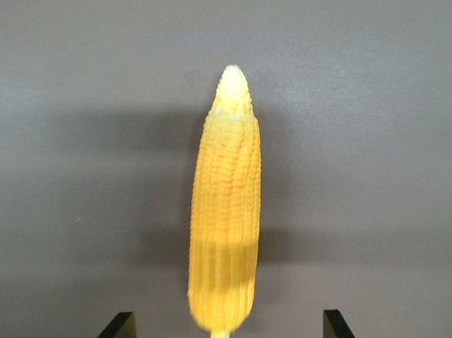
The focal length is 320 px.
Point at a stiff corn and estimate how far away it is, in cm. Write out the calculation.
Location: (226, 223)
Edges: (191, 210), (260, 214)
Span in the image = sqrt((260 - 191)^2 + (214 - 210)^2) = 69 px
Actual span ≈ 4.6 cm
Depth = focal length * actual span / span in the image = 320 * 4.6 / 69 = 21.3 cm
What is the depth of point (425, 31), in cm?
21.3
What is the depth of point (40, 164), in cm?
24.0
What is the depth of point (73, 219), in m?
0.251
